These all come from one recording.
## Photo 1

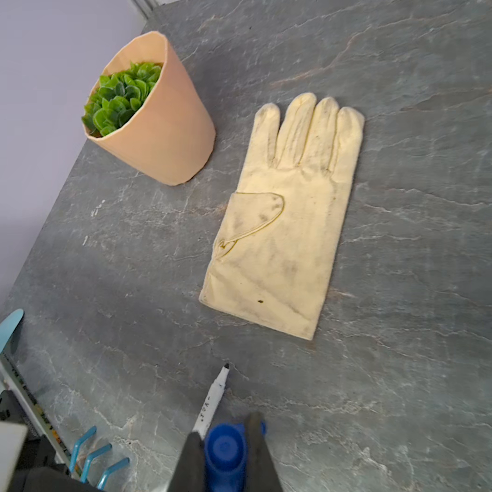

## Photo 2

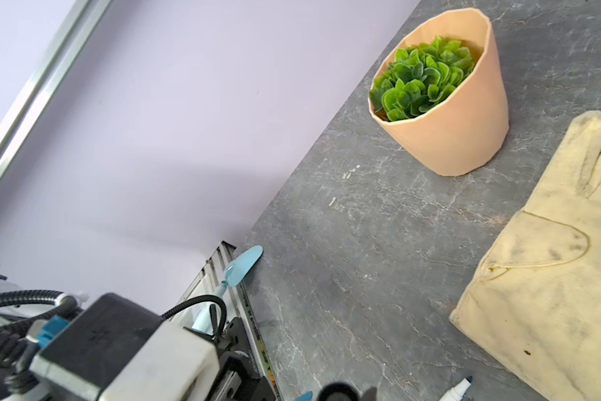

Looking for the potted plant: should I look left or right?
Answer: Right
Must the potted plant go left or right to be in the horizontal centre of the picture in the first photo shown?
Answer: Right
